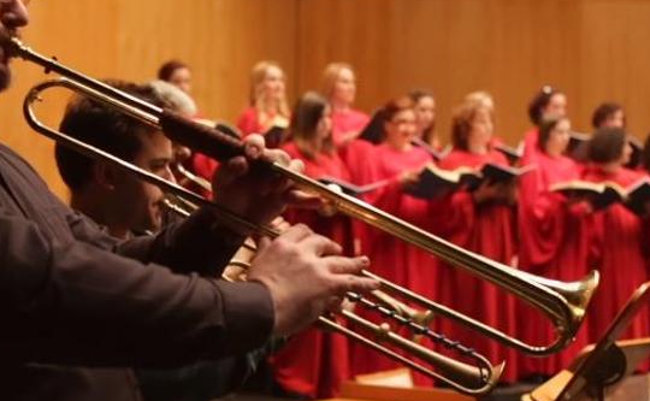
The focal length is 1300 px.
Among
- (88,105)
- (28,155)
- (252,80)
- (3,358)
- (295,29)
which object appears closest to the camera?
(3,358)

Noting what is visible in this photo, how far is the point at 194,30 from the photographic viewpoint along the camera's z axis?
8.65 metres

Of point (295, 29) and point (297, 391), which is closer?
point (297, 391)

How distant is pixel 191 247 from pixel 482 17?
952 cm

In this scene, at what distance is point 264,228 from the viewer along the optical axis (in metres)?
1.85

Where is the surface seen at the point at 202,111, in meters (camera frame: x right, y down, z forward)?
(-0.82, -0.60, 8.76)

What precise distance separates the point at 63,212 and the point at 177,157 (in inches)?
48.4

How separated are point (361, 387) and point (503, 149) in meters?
3.49

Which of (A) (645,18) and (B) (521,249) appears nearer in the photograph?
(B) (521,249)

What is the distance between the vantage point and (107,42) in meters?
7.21

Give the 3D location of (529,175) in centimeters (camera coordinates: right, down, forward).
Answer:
(116, -14, 742)

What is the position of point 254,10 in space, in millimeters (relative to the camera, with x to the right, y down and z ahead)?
(-532, -1438, 9863)

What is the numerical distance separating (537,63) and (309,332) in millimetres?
5358

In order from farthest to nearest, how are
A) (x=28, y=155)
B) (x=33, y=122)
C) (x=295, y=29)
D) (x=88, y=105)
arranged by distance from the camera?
(x=295, y=29), (x=28, y=155), (x=88, y=105), (x=33, y=122)

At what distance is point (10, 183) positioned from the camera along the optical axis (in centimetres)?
179

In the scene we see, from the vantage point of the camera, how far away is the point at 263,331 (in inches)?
61.3

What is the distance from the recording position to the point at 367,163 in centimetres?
698

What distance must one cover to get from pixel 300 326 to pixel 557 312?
1.82 ft

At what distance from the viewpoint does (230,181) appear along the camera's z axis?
180 centimetres

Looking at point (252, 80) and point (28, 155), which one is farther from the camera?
point (252, 80)

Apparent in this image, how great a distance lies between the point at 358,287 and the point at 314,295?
81 mm

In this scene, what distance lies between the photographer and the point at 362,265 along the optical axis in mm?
1679

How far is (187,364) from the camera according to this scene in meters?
1.55
